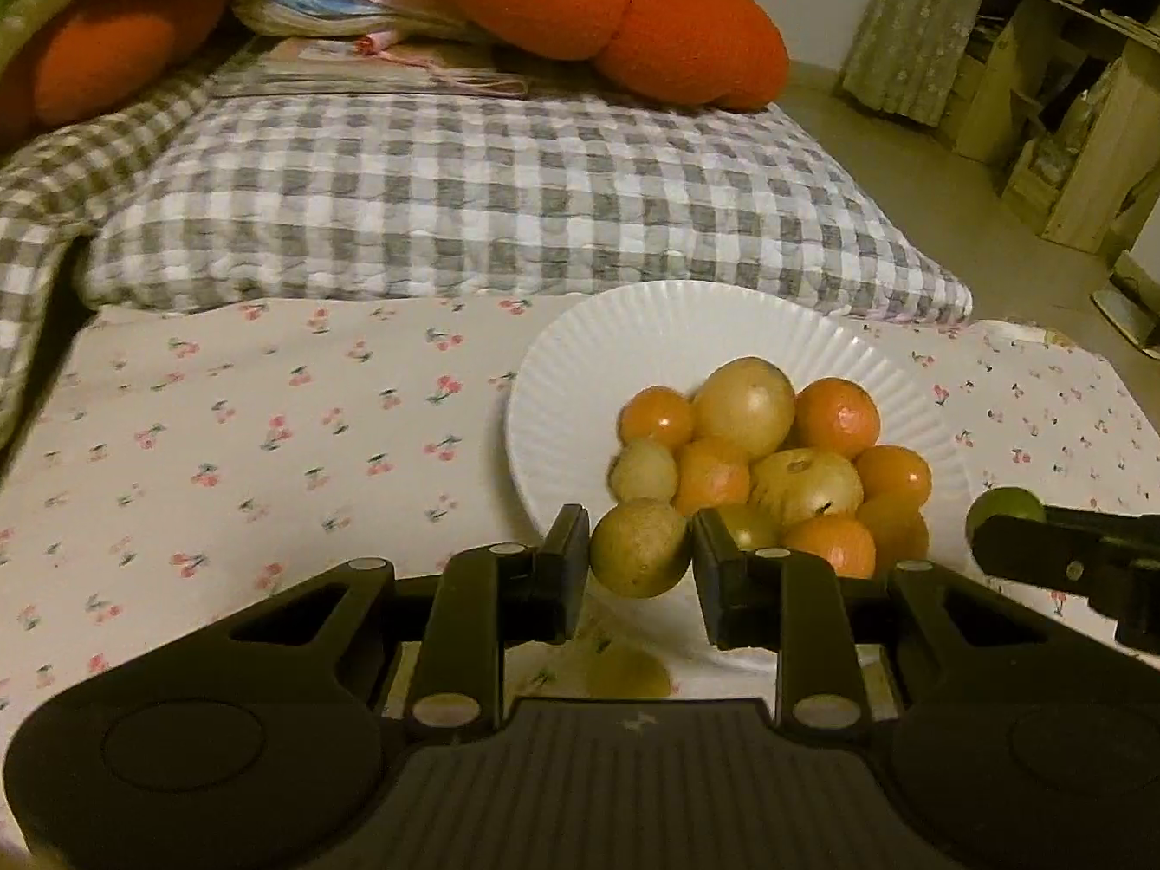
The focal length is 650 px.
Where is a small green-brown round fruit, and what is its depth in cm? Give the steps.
Position in the image: (640, 542)
Opposite edges: (640, 500), (640, 597)
Apparent size = 597 - 500 = 97 px
Actual size: about 2.3 cm
Depth = focal length * actual size / apparent size = 650 * 2.3 / 97 = 15.4 cm
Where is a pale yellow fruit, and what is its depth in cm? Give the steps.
Position in the image: (746, 401)
Opposite edges: (701, 386), (792, 424)
Apparent size = sqrt((792 - 701)^2 + (424 - 386)^2) = 99 px
Actual size: about 4.4 cm
Depth = focal length * actual size / apparent size = 650 * 4.4 / 99 = 28.9 cm
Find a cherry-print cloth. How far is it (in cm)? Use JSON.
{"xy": [212, 460], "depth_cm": 25.1}
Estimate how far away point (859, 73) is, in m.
2.083
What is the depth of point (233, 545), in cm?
22.6
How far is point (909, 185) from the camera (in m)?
1.720
